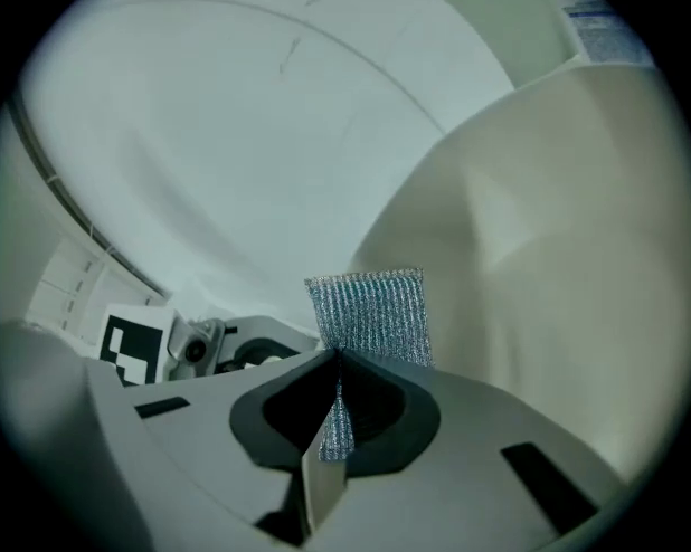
The depth of the spot at pixel 285,144 minus the depth of the spot at pixel 375,124 comes out to 0.04 metres.
The depth of the spot at pixel 262,354 minus the depth of the spot at pixel 388,378 comes out to 0.07 metres.
The depth of the spot at pixel 338,161 minus the depth of the spot at pixel 302,369 comes out to 0.11 metres.
Straight-line distance, the spot at pixel 388,378 to the spot at pixel 338,161: 0.23 metres.
The actual distance between the spot at pixel 262,354 and the spot at pixel 375,124 is close to 0.26 metres.
The spot at pixel 289,365 has a depth from the camera of 0.08 metres.
